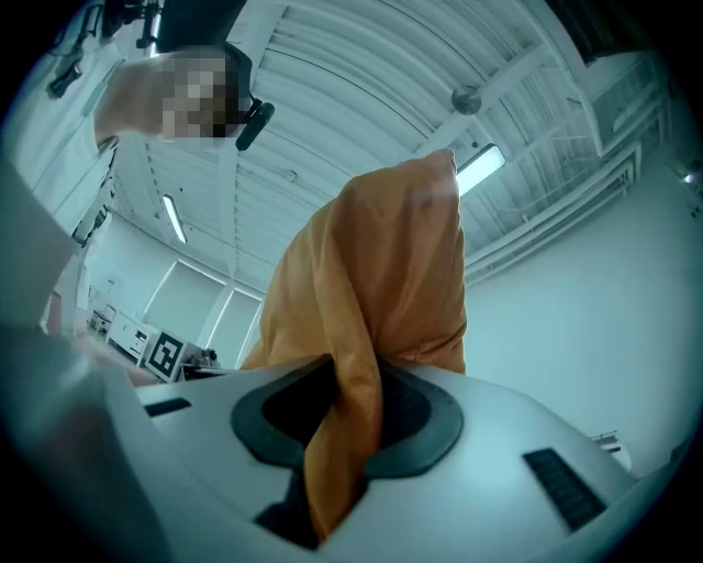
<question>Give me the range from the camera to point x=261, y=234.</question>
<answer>2.43 m</answer>
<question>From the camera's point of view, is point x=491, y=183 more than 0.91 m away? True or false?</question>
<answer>true</answer>
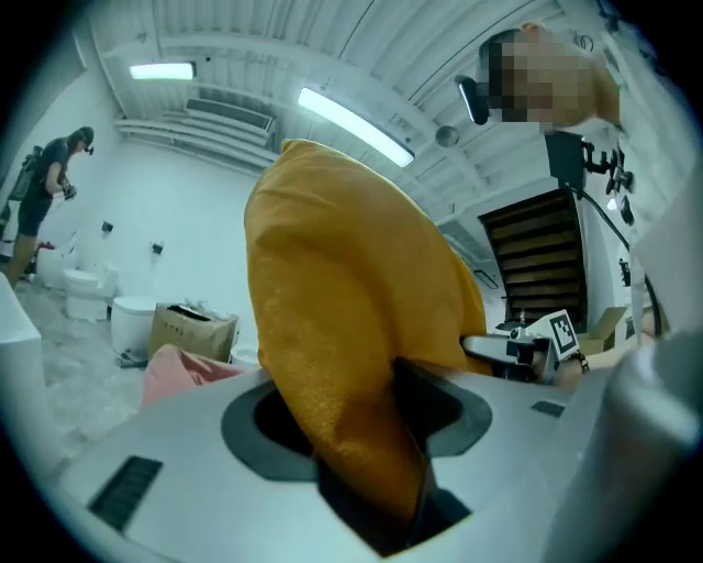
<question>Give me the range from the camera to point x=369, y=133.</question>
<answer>1.17 m</answer>
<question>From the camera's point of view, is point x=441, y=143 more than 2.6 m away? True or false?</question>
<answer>false</answer>
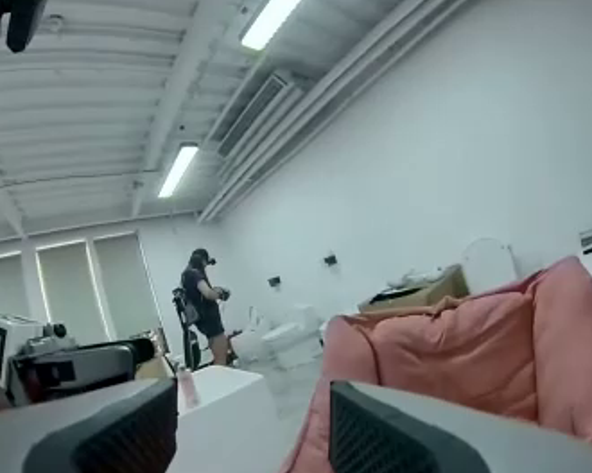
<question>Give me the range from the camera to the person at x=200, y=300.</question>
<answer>2.35 m</answer>
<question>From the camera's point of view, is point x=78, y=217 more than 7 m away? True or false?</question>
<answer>false</answer>
